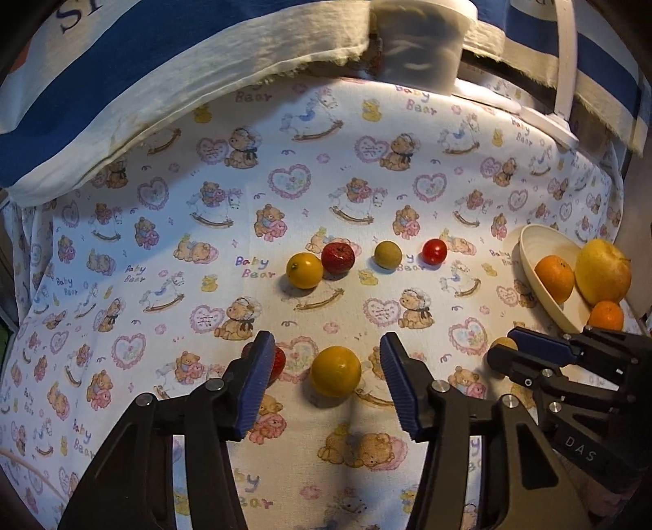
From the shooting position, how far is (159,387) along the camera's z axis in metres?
0.129

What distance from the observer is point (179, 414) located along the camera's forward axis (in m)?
0.060

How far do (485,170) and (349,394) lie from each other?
24.1cm

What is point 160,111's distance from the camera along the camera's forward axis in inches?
4.18

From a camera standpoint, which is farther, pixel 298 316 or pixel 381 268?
pixel 381 268

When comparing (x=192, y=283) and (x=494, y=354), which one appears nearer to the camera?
(x=494, y=354)

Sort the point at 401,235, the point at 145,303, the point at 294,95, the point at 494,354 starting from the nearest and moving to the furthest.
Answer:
the point at 494,354 → the point at 294,95 → the point at 145,303 → the point at 401,235

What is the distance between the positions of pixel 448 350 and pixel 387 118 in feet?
0.595

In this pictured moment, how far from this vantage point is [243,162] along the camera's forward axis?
0.185 m

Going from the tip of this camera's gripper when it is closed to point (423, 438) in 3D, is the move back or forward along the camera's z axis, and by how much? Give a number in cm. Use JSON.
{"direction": "back", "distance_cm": 6.9}

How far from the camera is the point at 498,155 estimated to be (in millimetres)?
187

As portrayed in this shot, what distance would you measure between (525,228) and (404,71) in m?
0.220

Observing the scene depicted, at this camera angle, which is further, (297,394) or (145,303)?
(145,303)

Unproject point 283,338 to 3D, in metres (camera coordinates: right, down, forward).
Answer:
(-0.028, 0.044, 0.163)

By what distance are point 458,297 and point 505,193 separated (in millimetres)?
147

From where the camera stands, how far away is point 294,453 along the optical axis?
0.110m

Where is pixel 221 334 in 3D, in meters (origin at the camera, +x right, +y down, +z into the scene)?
(-0.073, 0.044, 0.162)

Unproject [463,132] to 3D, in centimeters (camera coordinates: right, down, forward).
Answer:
(12.4, -12.5, 17.2)

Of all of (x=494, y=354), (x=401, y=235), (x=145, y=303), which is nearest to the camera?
(x=494, y=354)

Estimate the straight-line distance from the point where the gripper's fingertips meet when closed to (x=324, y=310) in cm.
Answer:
5.1

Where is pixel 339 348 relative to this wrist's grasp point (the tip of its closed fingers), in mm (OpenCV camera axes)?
(9, 7, 4)

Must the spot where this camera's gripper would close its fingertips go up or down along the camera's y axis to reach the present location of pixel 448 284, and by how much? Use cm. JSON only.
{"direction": "up", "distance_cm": 2.4}

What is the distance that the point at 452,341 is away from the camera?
0.529ft

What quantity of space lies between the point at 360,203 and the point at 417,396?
185 millimetres

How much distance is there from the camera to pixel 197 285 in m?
0.192

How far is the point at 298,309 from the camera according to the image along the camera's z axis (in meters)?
0.181

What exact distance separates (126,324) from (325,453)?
184 mm
